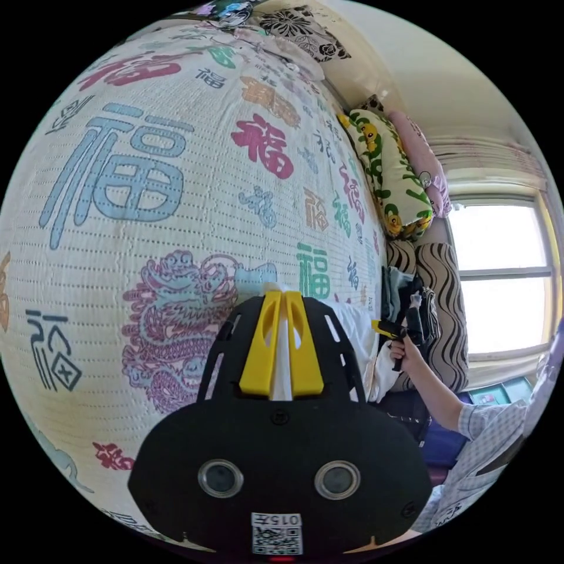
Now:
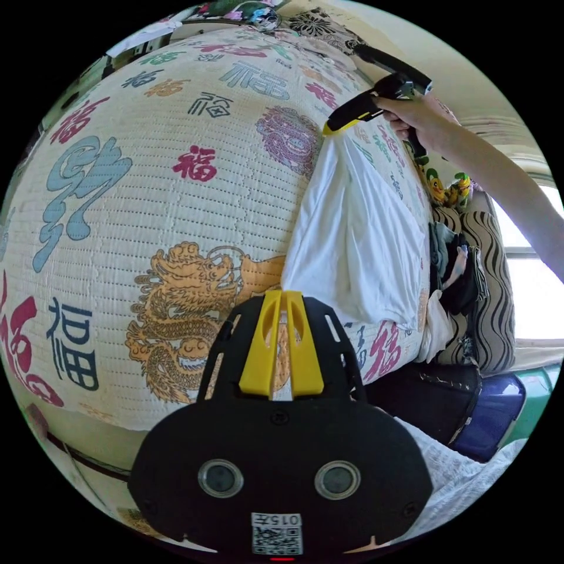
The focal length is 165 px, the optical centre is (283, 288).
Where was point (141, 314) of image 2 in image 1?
moved
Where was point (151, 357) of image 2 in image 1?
moved
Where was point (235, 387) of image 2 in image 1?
on the gripper
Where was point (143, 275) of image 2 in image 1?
moved
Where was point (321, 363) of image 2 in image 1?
on the gripper
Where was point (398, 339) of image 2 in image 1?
hidden
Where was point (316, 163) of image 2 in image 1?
hidden
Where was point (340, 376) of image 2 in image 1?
on the gripper
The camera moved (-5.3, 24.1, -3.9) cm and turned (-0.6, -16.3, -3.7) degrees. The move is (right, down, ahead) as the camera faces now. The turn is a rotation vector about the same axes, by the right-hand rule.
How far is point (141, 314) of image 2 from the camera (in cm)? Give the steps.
Same point in image 1: it moved, so can't triangulate
Depth by eye ≈ 9.8 cm
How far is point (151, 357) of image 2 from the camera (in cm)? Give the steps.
Same point in image 1: it moved, so can't triangulate
Depth by eye ≈ 9.9 cm
